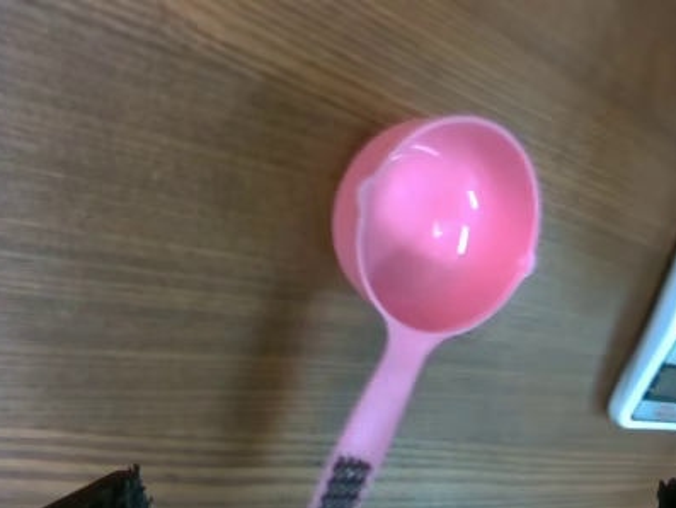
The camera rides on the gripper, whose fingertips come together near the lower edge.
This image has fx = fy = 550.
the pink scoop offset from fingertips (cm) = right by 1 / up by 1 / forward by 14
